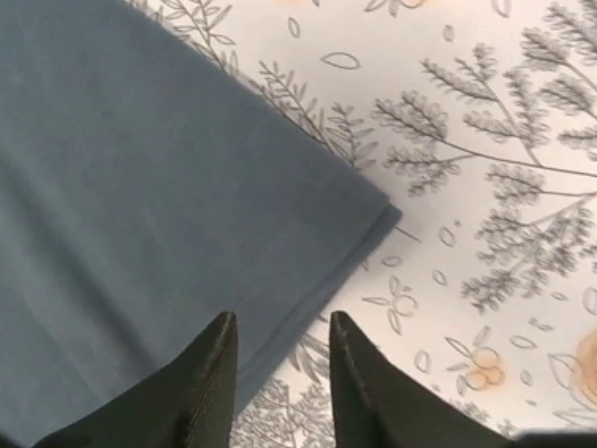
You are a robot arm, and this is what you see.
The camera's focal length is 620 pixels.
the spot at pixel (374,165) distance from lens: 209 millimeters
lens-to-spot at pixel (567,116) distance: 199 millimeters
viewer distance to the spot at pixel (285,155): 210 millimeters
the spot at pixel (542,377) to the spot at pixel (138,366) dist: 153 millimeters
